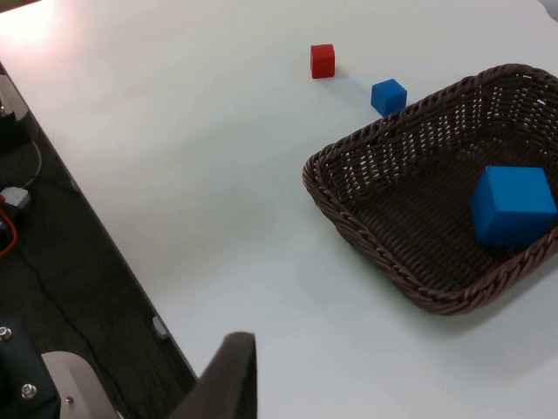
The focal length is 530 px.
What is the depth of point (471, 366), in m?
0.410
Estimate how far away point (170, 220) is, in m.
0.524
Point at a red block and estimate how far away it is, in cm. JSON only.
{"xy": [323, 54], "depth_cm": 66.1}
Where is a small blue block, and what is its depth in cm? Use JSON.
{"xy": [388, 100], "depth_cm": 60.4}
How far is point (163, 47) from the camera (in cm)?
74.3
